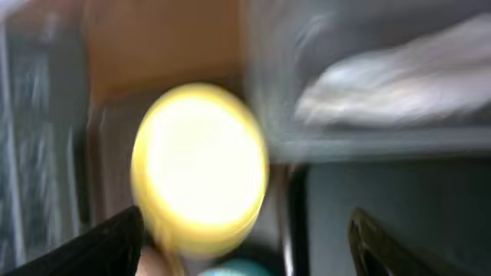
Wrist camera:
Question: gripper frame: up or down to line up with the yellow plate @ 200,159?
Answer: down

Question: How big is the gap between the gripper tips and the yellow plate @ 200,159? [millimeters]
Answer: 223

